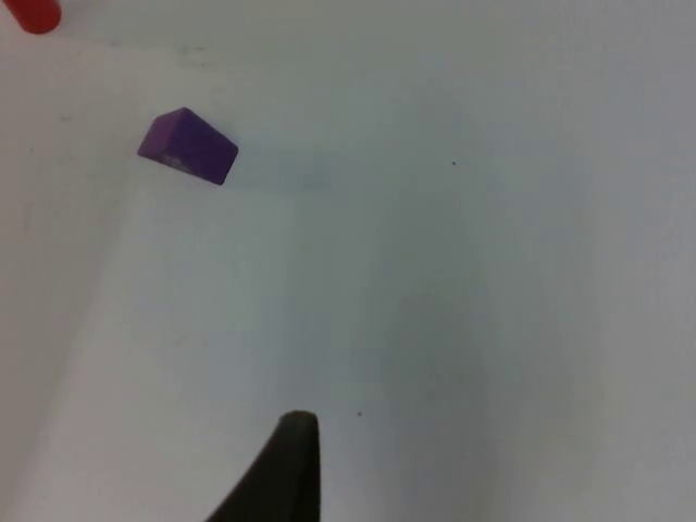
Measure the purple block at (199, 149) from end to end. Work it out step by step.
Physical span ≈ 5.5 cm
Endpoints: (152, 126), (230, 165)
Span in pixels = √((230 − 152)² + (165 − 126)²) = 87 px
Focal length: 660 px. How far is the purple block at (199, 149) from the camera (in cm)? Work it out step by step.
Distance from the camera = focal length × physical span ÷ span in pixels = 660 × 5.5 ÷ 87 = 41.7 cm
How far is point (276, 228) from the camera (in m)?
0.405
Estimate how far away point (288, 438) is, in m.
0.103
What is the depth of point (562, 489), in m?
0.356
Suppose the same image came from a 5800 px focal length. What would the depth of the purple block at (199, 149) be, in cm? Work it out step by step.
Distance from the camera = focal length × physical span ÷ span in pixels = 5800 × 5.5 ÷ 87 = 366.7 cm
